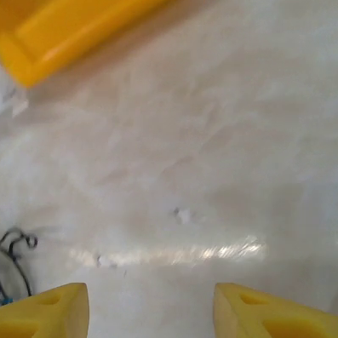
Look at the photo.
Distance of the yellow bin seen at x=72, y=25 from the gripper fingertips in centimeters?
14.3 cm
